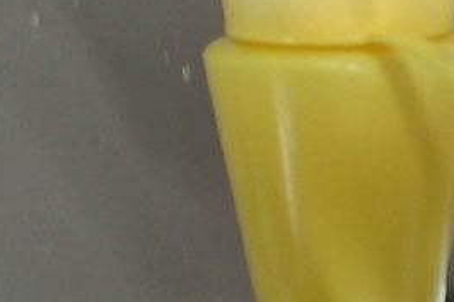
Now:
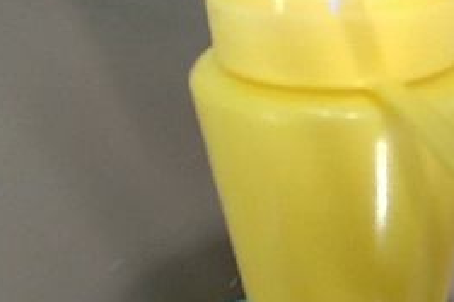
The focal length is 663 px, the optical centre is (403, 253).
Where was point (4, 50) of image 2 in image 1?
out of view
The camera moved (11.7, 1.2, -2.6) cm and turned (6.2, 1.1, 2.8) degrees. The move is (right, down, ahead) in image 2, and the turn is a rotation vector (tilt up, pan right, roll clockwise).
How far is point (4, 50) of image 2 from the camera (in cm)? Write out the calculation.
In image 1: out of view, so can't triangulate
Depth by eye ≈ 24.5 cm
